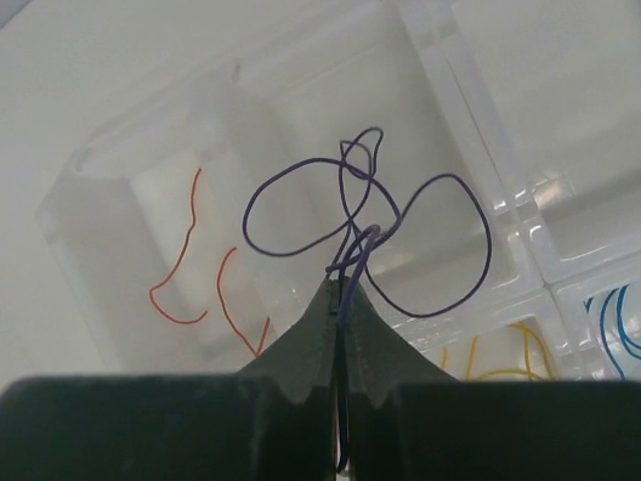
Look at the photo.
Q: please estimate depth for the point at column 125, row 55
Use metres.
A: The depth is 0.336 m.
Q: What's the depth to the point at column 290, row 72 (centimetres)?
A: It's roughly 28.3 cm from the lens.
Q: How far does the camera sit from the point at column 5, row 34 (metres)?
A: Approximately 0.361 m.
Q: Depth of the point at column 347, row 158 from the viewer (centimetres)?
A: It's about 30.1 cm away.
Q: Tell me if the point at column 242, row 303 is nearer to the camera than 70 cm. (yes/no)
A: Yes
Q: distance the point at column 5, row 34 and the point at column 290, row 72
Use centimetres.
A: My estimate is 23.8 cm.
